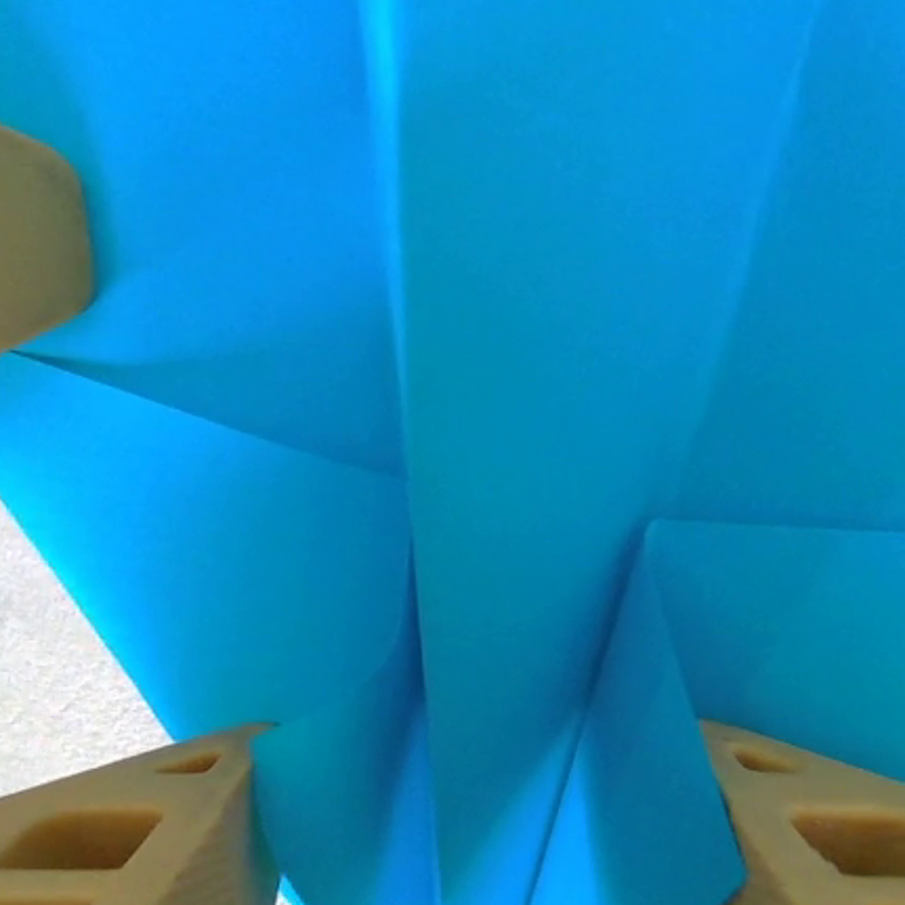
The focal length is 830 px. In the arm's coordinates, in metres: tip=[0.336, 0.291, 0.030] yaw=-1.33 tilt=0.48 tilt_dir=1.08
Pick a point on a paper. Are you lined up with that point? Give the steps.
Paper: at (591, 360)
Going straight down, the gripper lands at: (477, 759)
Gap right in the image ≈ 0.013 m
Gap up in the image ≈ 0.046 m
Image right, in the arm's axes = (cos(yaw), sin(yaw)) = (cos(-1.33), sin(-1.33)) = (0.238, -0.971)
Image up, in the arm's axes = (-sin(yaw), cos(yaw)) = (0.971, 0.238)
Move = gap right × image right + gap up × image up = 0.013 × (0.238, -0.971) + 0.046 × (0.971, 0.238) = (0.048, -0.002) m
Goal = tip + move = (0.336, 0.291) + (0.048, -0.002) = (0.384, 0.289) m
Length of the move = √(0.048² + (-0.002)²) = 0.048 m
Lined up (within 0.02 m)? 0.048 ≥ 0.02, so no
